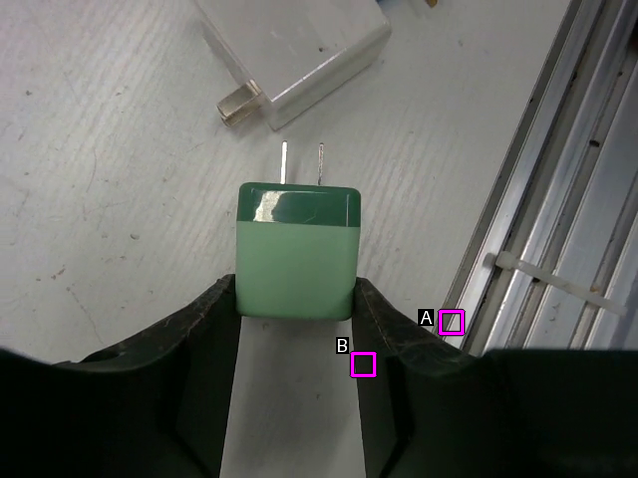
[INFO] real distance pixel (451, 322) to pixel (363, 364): 8.5 centimetres
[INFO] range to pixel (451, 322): 18.0 centimetres
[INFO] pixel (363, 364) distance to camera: 11.1 centimetres
